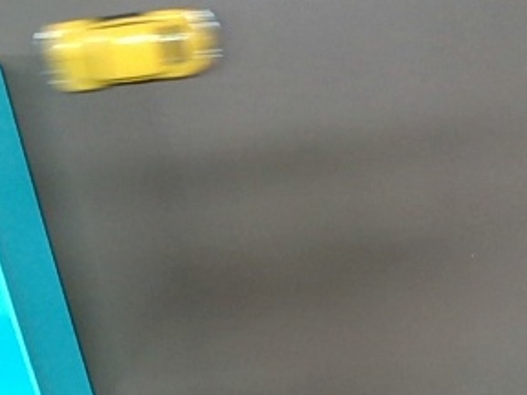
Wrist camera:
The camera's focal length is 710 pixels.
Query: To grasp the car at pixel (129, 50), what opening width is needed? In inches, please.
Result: Probably around 1.8 inches.
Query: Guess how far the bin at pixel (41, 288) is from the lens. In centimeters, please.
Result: Maybe 49.6 centimeters.
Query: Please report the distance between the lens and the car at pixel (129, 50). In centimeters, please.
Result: That's 49.7 centimeters.
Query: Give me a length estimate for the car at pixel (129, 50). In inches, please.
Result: Around 4.9 inches long.
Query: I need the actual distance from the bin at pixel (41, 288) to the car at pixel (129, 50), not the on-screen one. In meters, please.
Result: Roughly 0.178 meters in a straight line.
